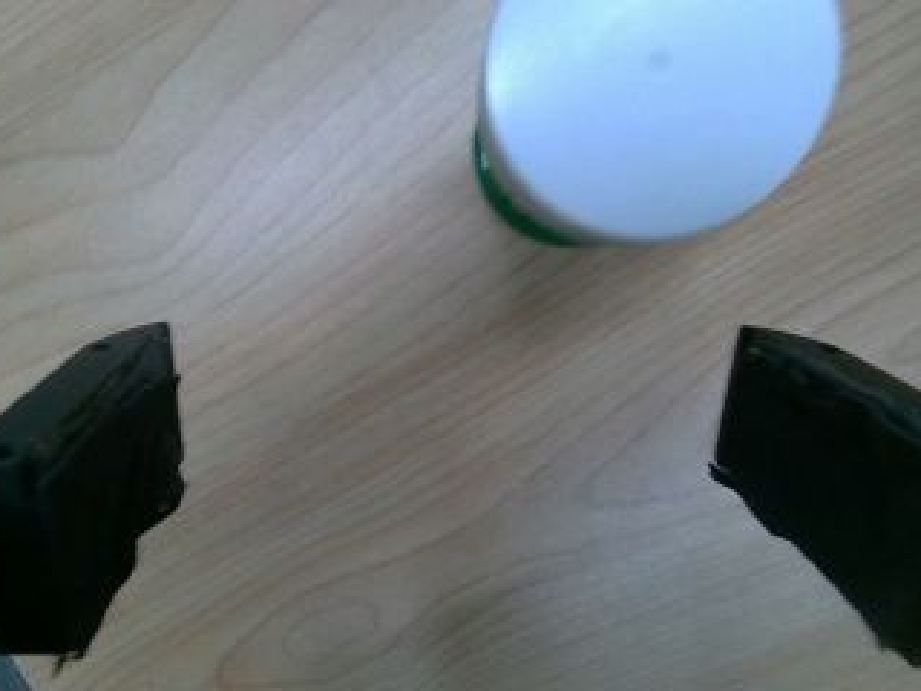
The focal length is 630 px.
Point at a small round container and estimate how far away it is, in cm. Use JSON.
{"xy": [654, 99], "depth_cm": 7.2}
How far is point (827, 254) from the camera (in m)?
0.122
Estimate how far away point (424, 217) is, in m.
0.130
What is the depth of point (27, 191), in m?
0.139
